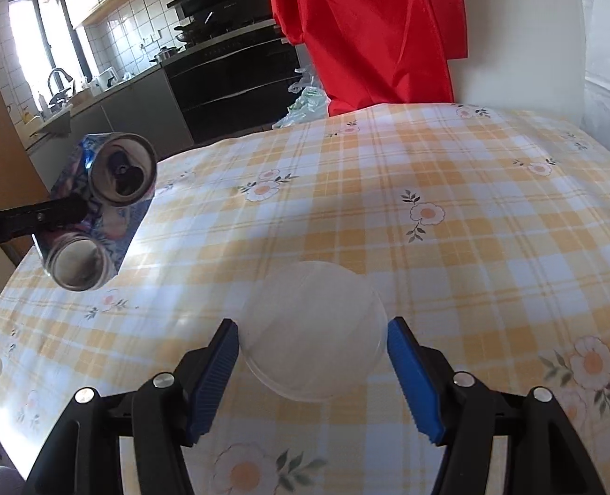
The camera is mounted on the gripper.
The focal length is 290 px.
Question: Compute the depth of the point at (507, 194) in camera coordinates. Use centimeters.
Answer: approx. 22 centimeters

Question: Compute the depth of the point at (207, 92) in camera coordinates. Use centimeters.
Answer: approx. 167 centimeters

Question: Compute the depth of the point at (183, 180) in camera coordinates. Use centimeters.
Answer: approx. 41 centimeters

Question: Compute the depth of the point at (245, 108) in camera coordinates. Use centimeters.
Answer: approx. 176 centimeters

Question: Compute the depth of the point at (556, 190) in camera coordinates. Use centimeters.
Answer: approx. 20 centimeters

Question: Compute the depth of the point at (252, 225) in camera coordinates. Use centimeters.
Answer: approx. 27 centimeters

